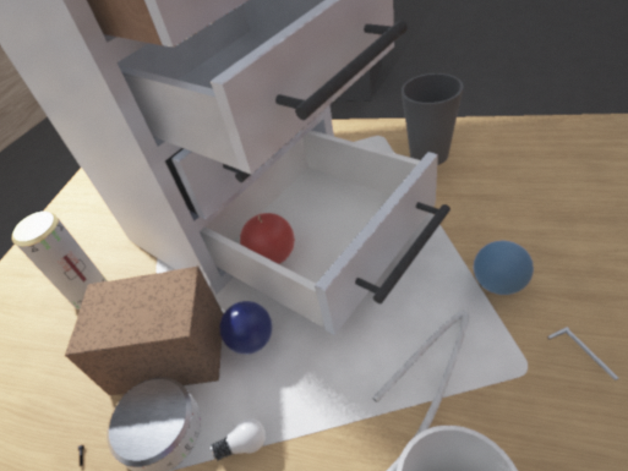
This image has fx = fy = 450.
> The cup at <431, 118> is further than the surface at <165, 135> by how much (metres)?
roughly 0.185 m
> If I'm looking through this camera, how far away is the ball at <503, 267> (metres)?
roughly 0.459 m
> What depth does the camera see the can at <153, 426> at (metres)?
roughly 0.411 m
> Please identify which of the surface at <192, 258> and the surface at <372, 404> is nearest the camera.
the surface at <372, 404>
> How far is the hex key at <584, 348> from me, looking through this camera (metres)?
roughly 0.440 m
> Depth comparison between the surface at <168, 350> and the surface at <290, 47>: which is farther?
the surface at <168, 350>
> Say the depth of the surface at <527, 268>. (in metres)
roughly 0.460 m
